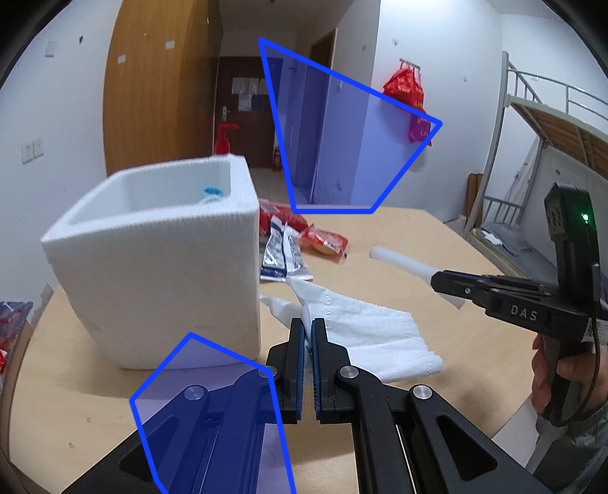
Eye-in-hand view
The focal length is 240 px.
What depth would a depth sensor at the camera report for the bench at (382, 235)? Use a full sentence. The bench at (382, 235) appears at a camera distance of 49.6 cm.
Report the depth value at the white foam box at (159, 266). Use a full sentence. The white foam box at (159, 266) lies at roughly 13.1 cm from the camera.
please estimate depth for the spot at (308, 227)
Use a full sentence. Looking through the camera, the spot at (308, 227) is about 41.6 cm away.
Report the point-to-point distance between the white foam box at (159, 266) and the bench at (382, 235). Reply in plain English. Straight-line distance, the white foam box at (159, 266) to the bench at (382, 235): 45.1 cm.
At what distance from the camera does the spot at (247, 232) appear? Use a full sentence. The distance between the camera and the spot at (247, 232) comes out to 14.0 cm.
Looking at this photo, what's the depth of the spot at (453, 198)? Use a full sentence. From the look of it, the spot at (453, 198) is 203.9 cm from the camera.
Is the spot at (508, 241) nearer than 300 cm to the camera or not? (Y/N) Y
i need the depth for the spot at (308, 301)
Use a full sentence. The distance from the camera to the spot at (308, 301) is 13.6 cm.
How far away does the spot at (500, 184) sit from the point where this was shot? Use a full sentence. From the look of it, the spot at (500, 184) is 173.5 cm from the camera.
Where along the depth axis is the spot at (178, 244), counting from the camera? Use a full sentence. The range from the camera to the spot at (178, 244) is 12.8 cm.
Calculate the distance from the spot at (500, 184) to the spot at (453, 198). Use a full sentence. Measured point to point, the spot at (500, 184) and the spot at (453, 198) are 58.8 cm apart.
